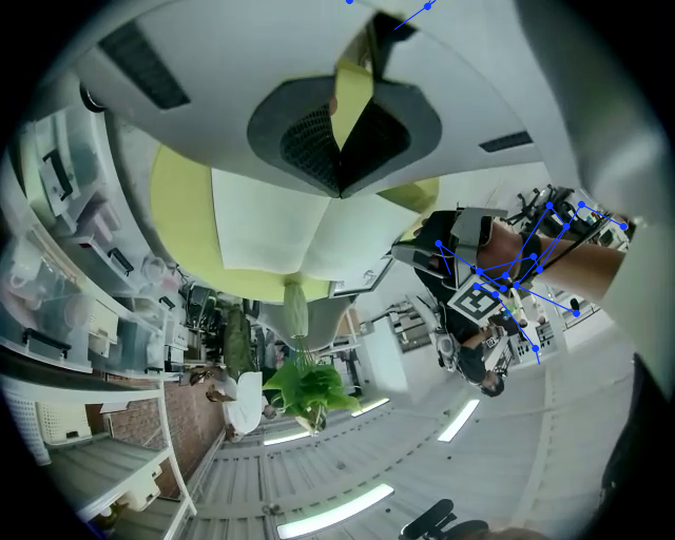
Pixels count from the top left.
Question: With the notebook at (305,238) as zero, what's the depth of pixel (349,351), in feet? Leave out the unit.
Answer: 8.9

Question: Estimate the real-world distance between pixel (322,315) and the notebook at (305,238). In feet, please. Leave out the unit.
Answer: 2.3

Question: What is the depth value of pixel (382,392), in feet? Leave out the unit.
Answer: 13.5

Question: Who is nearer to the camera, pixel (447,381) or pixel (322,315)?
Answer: pixel (322,315)

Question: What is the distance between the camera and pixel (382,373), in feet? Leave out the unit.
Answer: 14.0

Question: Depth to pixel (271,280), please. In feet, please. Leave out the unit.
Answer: 1.1

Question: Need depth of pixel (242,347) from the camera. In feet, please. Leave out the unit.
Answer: 4.9

